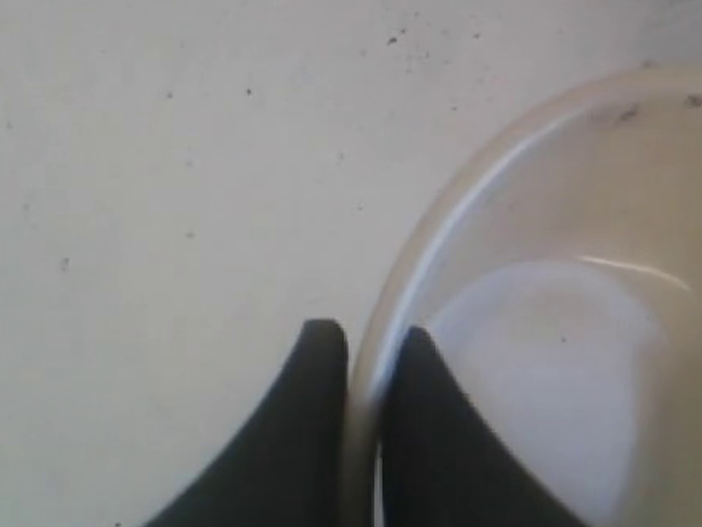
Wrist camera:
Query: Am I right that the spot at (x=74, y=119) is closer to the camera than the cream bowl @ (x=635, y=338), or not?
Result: No.
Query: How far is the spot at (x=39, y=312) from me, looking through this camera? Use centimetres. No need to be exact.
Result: Approximately 18 cm.
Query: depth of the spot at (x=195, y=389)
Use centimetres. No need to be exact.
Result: Approximately 18 cm.
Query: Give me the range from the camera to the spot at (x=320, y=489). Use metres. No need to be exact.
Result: Approximately 0.08 m.
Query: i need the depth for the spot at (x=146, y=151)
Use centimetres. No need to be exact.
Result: Approximately 19 cm.
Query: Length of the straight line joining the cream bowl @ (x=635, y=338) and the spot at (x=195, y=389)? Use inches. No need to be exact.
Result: Approximately 4 in.
